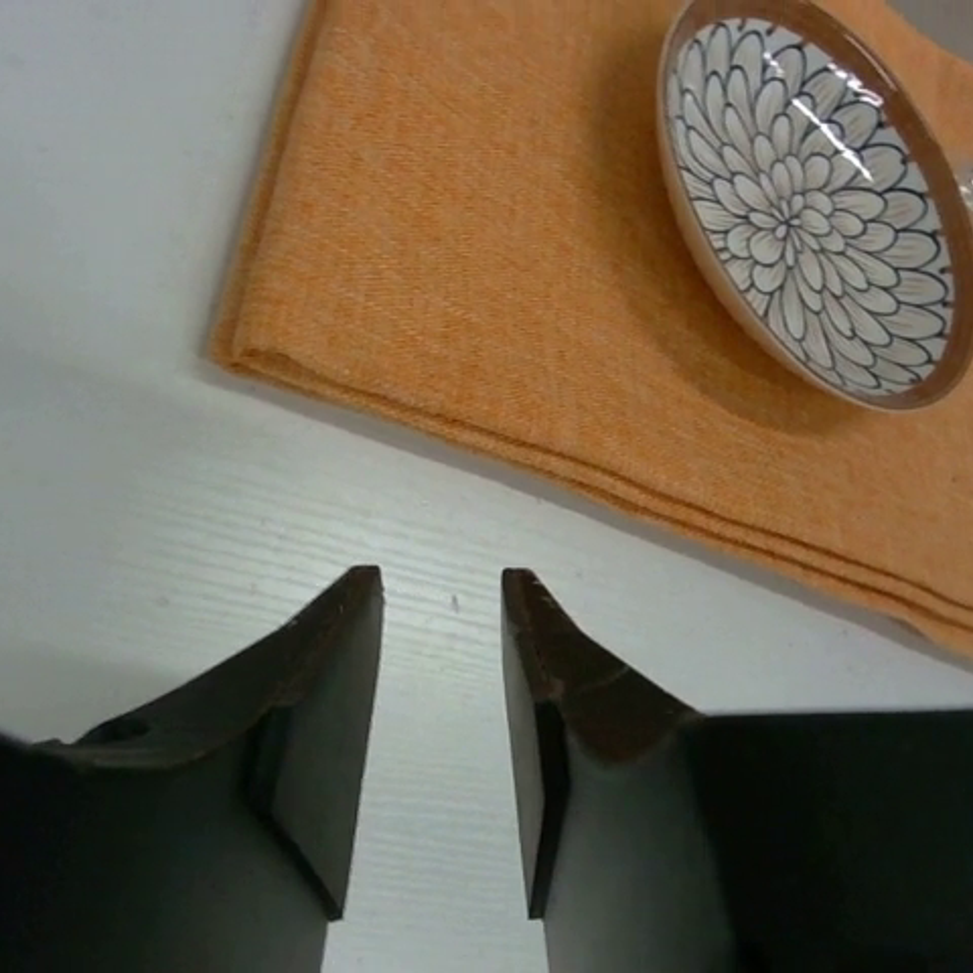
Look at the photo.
<question>State whether the gripper appears to the left or right of the bowl at 824,217 in the photo.
a) left
b) right</question>
<answer>a) left</answer>
<question>quick one: does the cloth at 467,268 move right or left to get to the bowl at 824,217?
a) left
b) right</question>
<answer>b) right</answer>
